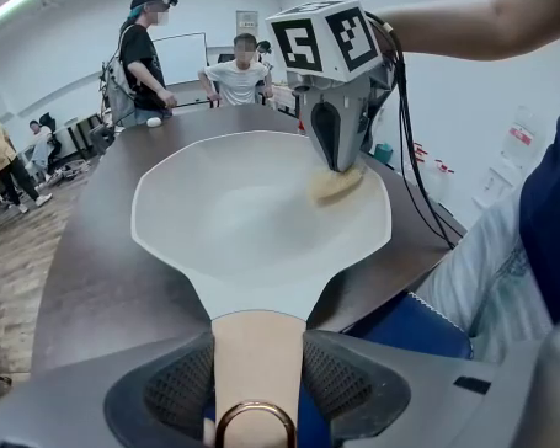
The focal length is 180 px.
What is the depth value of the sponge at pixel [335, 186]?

Approximately 0.263 m.

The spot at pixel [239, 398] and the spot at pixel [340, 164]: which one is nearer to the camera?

The spot at pixel [239, 398].

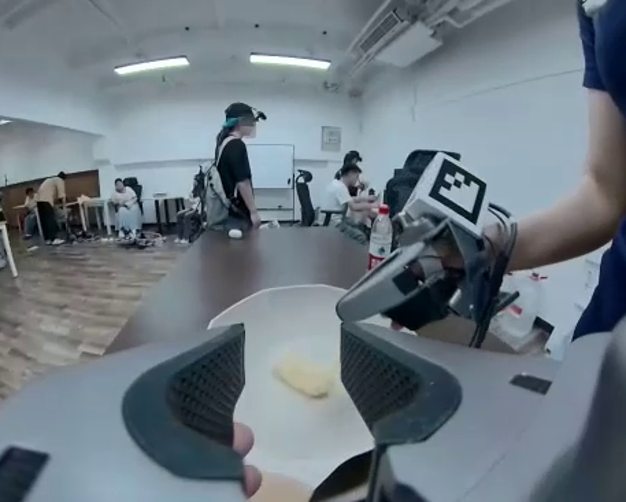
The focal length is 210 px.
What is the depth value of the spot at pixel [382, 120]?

Approximately 3.895 m.

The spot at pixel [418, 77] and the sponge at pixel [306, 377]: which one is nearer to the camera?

The sponge at pixel [306, 377].

